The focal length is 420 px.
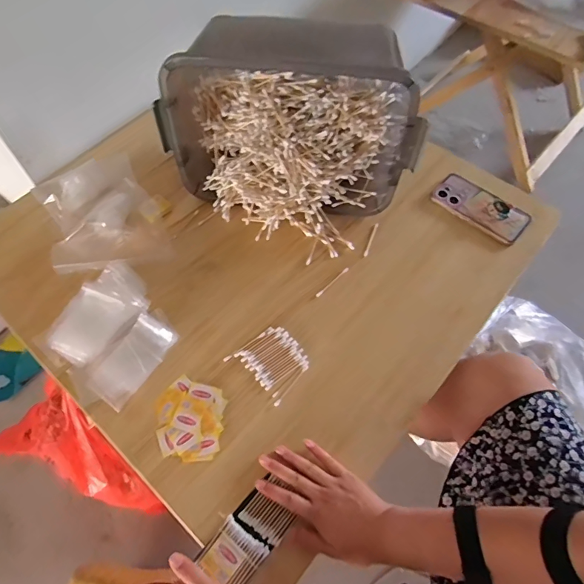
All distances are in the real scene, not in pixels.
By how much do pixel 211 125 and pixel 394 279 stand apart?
15.97 inches

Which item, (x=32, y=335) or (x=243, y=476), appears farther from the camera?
(x=32, y=335)

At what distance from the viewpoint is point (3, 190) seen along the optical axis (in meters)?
1.405

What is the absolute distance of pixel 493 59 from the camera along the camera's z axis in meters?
1.269

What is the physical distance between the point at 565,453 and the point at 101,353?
62.3cm

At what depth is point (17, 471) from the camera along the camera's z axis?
108.4 centimetres

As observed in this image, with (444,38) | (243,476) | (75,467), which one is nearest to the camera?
(243,476)

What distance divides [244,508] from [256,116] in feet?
1.914

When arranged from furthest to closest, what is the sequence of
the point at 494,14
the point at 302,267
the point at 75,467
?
the point at 494,14
the point at 75,467
the point at 302,267

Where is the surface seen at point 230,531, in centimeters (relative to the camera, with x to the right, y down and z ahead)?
(-7.6, 29.5, 50.3)

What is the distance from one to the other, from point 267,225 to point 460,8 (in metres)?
0.946

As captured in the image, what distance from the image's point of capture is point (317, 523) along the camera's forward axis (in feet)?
1.620

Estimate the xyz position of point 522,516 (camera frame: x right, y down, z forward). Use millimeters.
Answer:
(216, 211, 394)

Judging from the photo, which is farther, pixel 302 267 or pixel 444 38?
pixel 444 38

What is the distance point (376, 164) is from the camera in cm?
76.1

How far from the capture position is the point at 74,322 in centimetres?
60.9

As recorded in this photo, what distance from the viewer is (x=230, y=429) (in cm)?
57.3

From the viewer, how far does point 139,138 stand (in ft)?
2.626

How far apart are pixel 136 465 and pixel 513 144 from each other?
5.054ft

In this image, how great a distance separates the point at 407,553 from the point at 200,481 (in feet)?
0.868

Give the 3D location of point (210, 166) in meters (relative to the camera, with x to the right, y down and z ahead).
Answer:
(-0.147, -0.226, 0.751)

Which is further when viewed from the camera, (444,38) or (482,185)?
(444,38)

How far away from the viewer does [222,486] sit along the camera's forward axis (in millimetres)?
538
